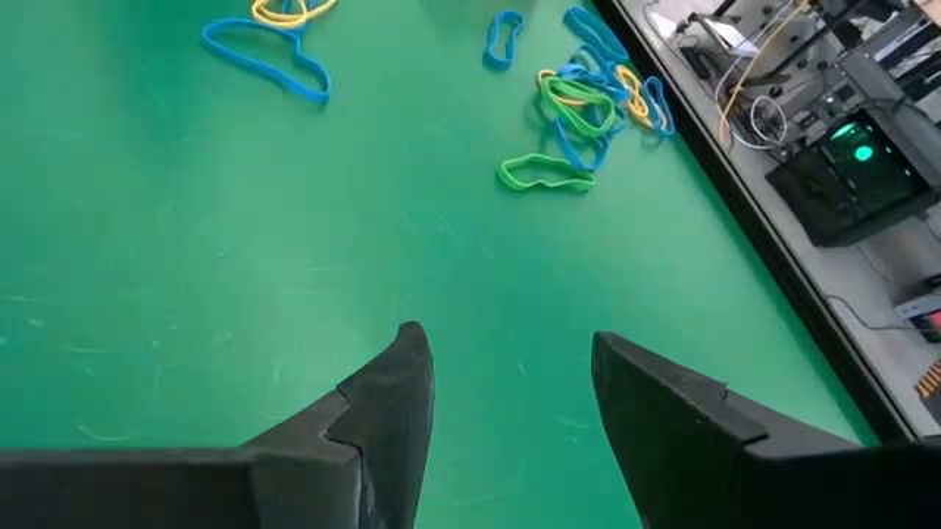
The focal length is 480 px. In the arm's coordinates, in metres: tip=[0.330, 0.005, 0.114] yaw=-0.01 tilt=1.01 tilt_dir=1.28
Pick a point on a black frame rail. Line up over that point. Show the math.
Black frame rail: at (890, 425)
Going straight down, the gripper lands at: (389, 453)
Error right in the image ≈ 0.376 m
Error up in the image ≈ 0.053 m
Image right, in the arm's axes = (cos(yaw), sin(yaw)) = (cos(-0.01), sin(-0.01)) = (1.000, -0.010)
Image up, in the arm's axes = (-sin(yaw), cos(yaw)) = (0.010, 1.000)
Move = error right * image right + error up * image up = 0.376 * (1.000, -0.010) + 0.053 * (0.010, 1.000) = (0.377, 0.049) m
New position = tip + move = (0.330, 0.005) + (0.377, 0.049) = (0.707, 0.054) m
Length of the move = sqrt(0.377^2 + 0.049^2) = 0.380 m
Lined up already (within 0.02 m)? 0.380 >= 0.02, so no
